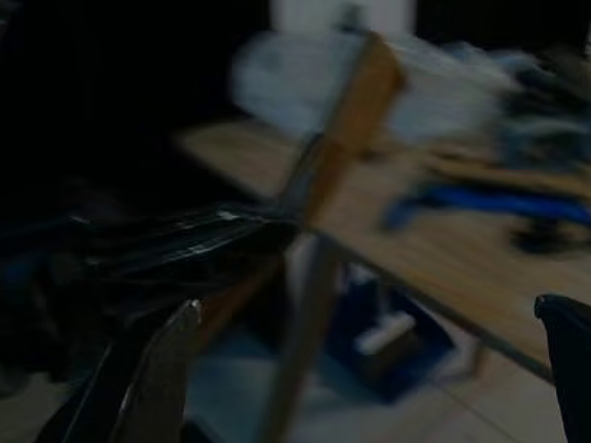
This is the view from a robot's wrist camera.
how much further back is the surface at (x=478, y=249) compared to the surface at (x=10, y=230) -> 0.263 metres
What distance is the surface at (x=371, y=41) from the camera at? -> 0.190 metres
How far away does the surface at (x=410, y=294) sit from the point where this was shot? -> 0.407 metres
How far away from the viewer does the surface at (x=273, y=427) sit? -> 0.767 metres
